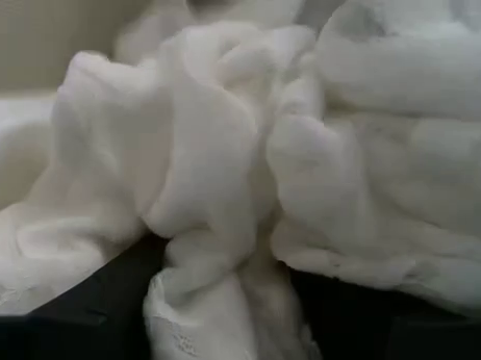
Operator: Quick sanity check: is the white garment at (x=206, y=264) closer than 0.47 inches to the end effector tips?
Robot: No.
